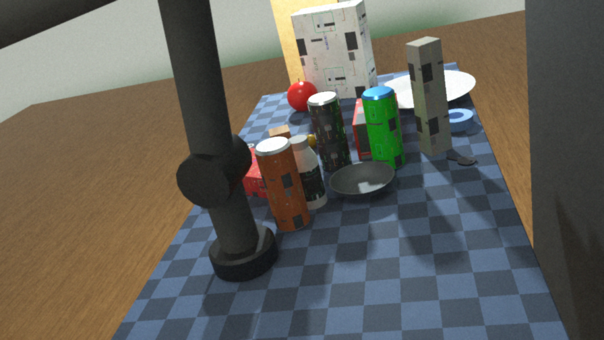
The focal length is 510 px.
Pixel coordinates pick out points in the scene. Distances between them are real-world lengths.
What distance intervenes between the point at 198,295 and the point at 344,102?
2.177 ft

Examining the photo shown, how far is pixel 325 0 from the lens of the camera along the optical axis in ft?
7.827

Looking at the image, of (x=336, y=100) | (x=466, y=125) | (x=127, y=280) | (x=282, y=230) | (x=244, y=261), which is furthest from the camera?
(x=127, y=280)

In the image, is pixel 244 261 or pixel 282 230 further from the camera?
pixel 282 230

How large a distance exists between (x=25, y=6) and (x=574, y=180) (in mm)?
963

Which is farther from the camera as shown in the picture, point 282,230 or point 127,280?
point 127,280

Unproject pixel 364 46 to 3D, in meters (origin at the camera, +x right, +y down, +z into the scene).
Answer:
(0.140, -0.276, 1.148)

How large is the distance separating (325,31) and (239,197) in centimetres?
62.9

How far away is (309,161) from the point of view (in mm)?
763

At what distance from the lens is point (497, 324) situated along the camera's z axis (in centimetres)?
51.4

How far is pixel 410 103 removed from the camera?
1084mm

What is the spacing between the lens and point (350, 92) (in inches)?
47.46

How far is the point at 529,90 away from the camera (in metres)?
1.273

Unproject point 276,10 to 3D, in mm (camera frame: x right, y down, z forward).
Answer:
(-121, -761, 2441)

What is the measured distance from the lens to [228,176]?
1.981 ft

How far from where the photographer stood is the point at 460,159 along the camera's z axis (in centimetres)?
82.2

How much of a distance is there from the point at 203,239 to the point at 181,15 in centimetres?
37.4
